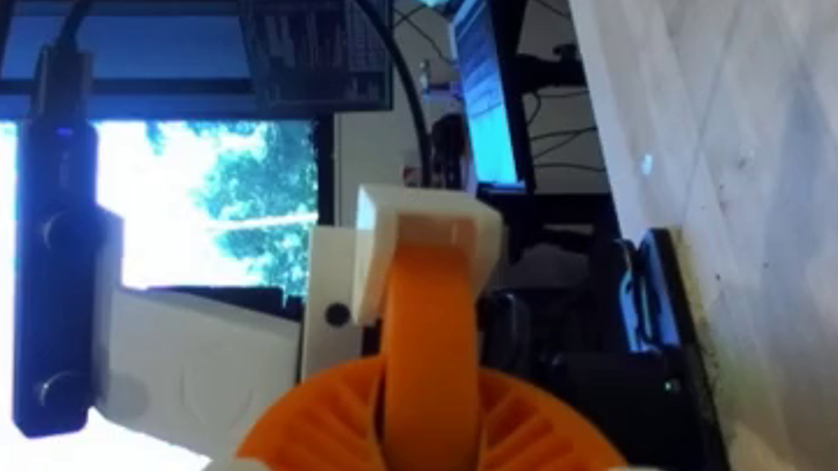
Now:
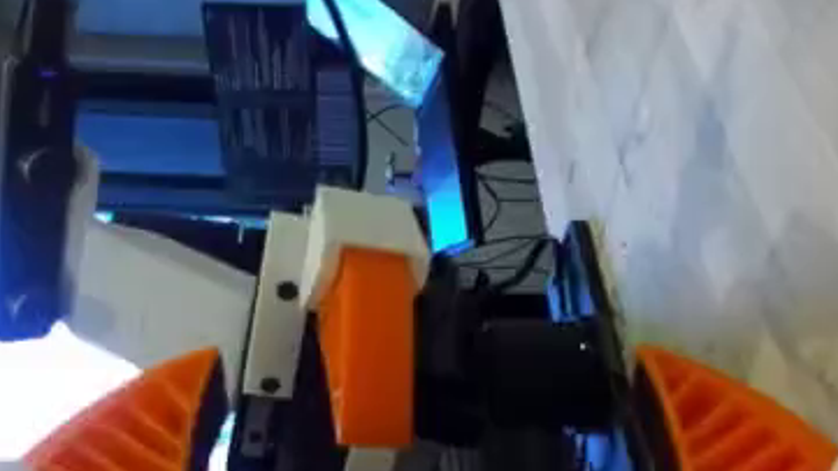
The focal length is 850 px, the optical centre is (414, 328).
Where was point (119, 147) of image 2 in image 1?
[132, 52]
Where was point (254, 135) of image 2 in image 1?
[280, 44]
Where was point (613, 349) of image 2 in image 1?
[704, 393]
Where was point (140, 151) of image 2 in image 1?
[161, 55]
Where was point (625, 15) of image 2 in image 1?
[721, 1]
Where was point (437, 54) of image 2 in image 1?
out of view
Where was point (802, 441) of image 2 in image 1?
on the gripper
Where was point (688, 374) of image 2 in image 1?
on the gripper
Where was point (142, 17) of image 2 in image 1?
out of view
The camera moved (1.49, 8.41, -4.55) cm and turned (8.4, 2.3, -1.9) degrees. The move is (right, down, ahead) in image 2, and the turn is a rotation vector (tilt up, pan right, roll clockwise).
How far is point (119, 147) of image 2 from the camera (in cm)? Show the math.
Same point in image 1: (132, 52)
Lens distortion: small
With the camera's turn undone = (132, 52) rotated by (-8.4, -2.3, 1.9) degrees = (112, 172)
Shift in y = 172 - 147 = 25 px
Pixels from centre = 172 - 328 = -156 px
Depth = (focal length × move down - pixels from centre × move ahead) / shift = (850 × 8.41 - (-156) × (-4.55)) / 25 = (7148.5 - 709.8) / 25 = 6438.7 / 25 = 257.5 cm
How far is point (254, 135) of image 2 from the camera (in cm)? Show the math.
Same point in image 1: (280, 44)
Lens distortion: small
With the camera's turn undone = (280, 44) rotated by (-8.4, -2.3, 1.9) degrees = (258, 171)
Shift in y = 171 - 135 = 36 px
Pixels from centre = 171 - 328 = -157 px
Depth = (focal length × move down - pixels from centre × move ahead) / shift = (850 × 8.41 - (-157) × (-4.55)) / 36 = (7148.5 - 714.35) / 36 = 6434.15 / 36 = 178.7 cm
